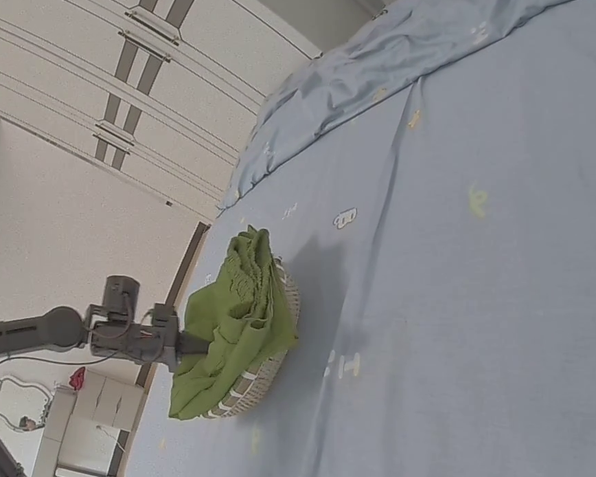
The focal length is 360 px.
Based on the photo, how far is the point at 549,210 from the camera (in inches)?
10.90

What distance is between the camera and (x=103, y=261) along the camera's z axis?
8.809 feet

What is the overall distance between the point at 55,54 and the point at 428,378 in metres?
2.010

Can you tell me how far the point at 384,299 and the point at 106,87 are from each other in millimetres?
1801

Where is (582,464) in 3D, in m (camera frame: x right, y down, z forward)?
(0.180, 0.130, 0.150)

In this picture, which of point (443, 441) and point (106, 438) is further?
point (106, 438)

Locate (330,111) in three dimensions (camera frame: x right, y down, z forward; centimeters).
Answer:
(6.9, -28.3, 79.9)

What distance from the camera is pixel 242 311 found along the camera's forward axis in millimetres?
450

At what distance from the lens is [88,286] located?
2.605m

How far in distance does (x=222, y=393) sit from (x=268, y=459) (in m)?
0.105

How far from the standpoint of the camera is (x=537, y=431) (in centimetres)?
18.7

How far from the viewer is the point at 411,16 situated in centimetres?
67.9

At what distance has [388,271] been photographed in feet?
1.337

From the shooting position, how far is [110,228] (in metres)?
2.744

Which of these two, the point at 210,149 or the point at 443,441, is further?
the point at 210,149

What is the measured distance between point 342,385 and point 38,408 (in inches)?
133.62

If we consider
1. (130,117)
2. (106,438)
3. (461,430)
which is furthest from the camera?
(106,438)

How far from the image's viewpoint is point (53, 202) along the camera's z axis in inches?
102.22

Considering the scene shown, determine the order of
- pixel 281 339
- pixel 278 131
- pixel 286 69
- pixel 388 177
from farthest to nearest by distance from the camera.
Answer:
1. pixel 286 69
2. pixel 278 131
3. pixel 388 177
4. pixel 281 339

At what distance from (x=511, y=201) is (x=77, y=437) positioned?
3526 mm

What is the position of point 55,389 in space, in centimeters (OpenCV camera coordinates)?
(-213.8, 117.1, 254.9)

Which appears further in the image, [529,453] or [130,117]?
[130,117]

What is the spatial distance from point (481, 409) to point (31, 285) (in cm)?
315.6
